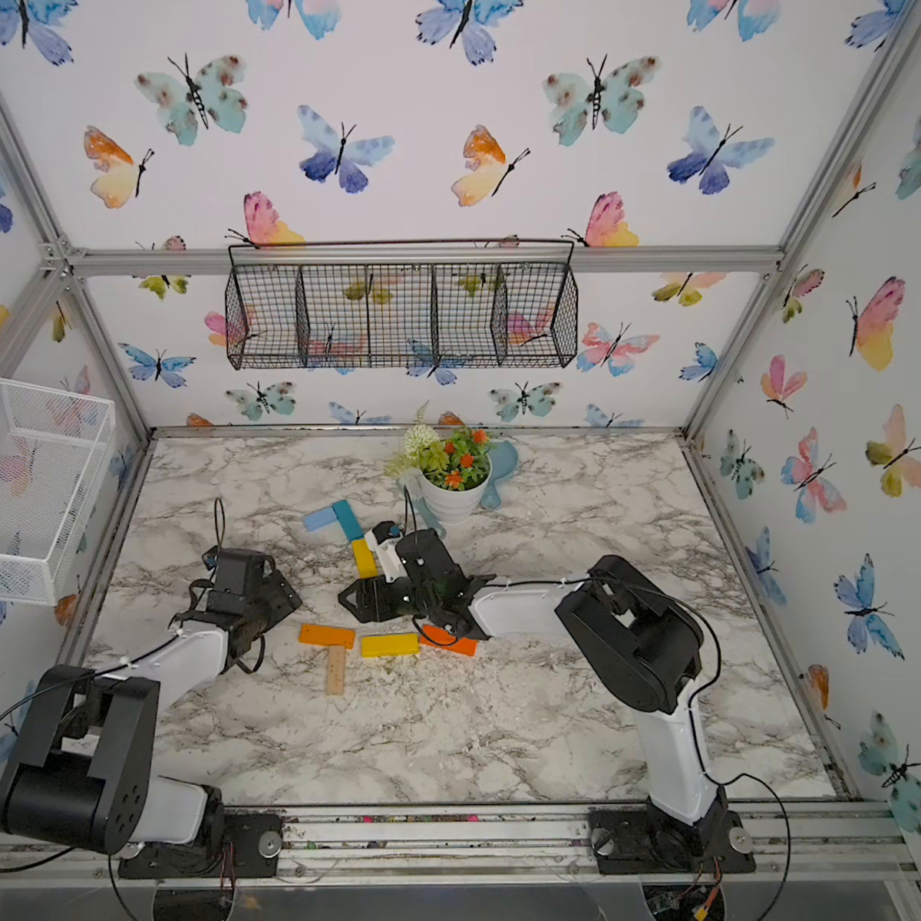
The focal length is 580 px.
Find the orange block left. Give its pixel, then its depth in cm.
(308, 633), 93.8 cm
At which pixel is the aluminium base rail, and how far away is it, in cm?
(672, 846), 65.2 cm
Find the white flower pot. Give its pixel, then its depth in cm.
(456, 506), 103.6 cm
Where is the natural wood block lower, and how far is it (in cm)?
(335, 681), 88.3 cm
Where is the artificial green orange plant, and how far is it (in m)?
(460, 461), 0.984 m
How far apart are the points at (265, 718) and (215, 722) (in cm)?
7.4
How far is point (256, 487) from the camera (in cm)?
114.4
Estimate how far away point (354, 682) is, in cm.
89.9
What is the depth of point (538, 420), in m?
1.263
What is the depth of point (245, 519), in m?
1.096
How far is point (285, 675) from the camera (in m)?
0.903
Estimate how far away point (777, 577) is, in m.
1.027
